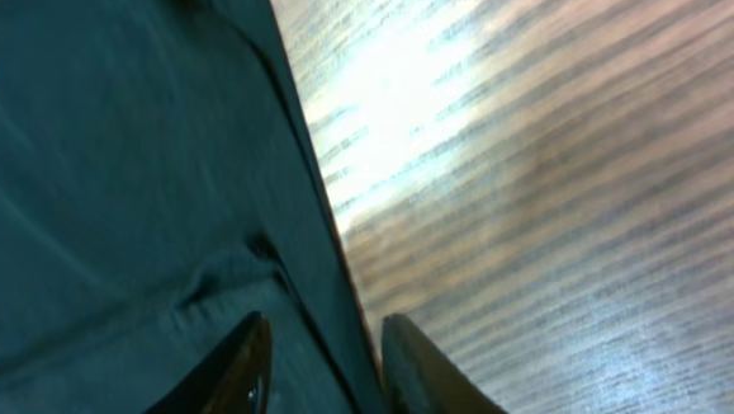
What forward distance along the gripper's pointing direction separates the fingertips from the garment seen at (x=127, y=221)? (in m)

0.08

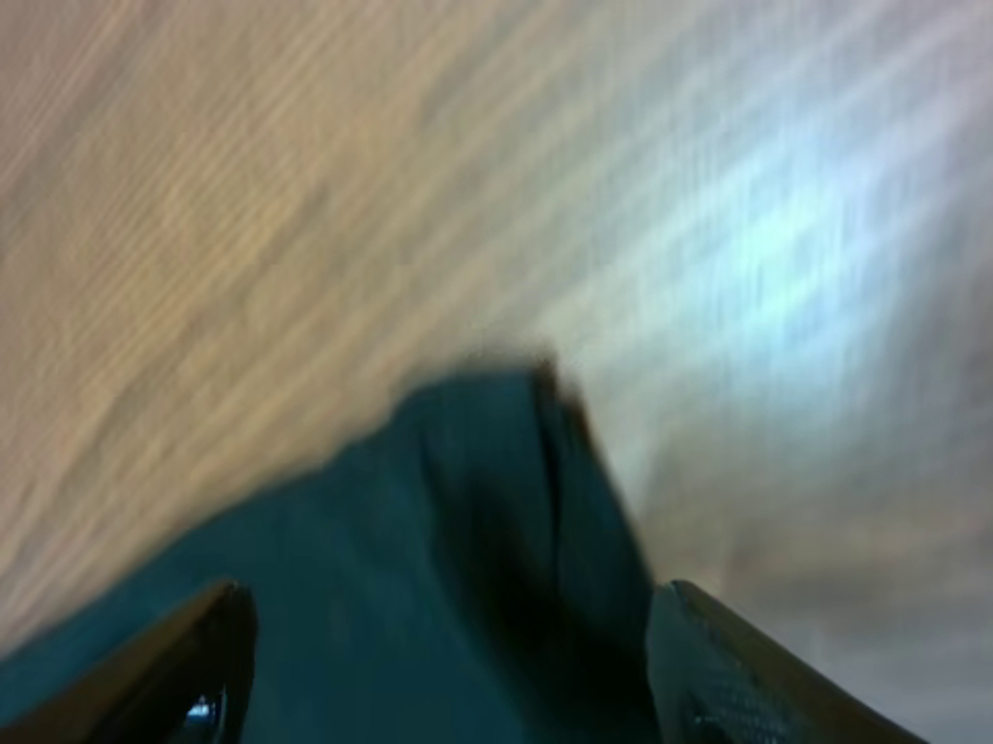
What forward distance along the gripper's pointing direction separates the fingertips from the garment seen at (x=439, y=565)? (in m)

0.05

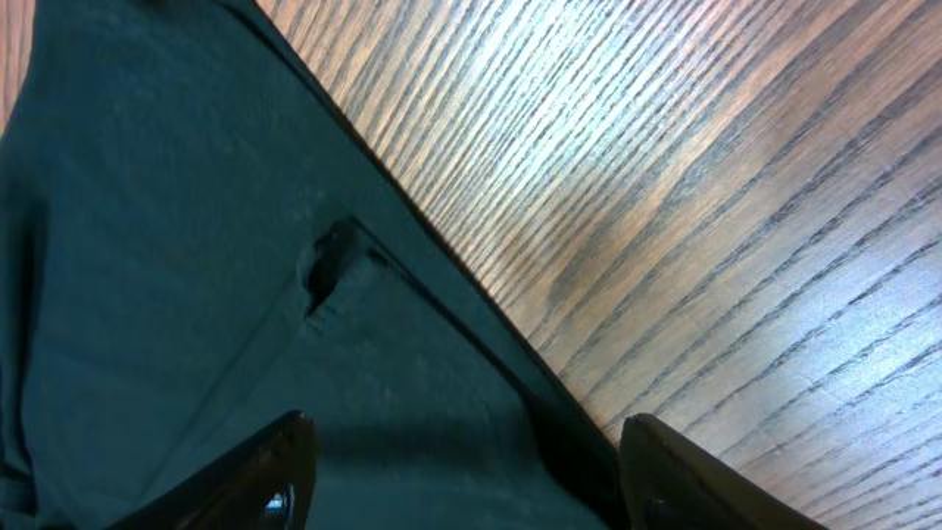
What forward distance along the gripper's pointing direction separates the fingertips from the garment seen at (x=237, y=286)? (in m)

0.12

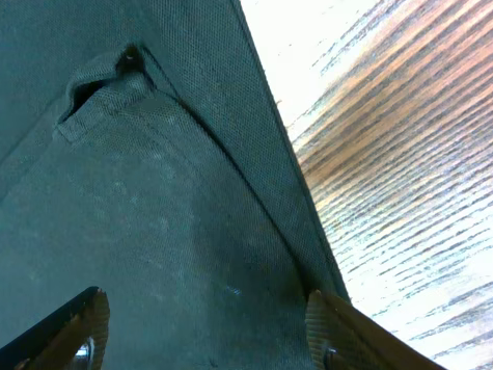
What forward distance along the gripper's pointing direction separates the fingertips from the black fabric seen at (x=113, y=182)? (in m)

0.07

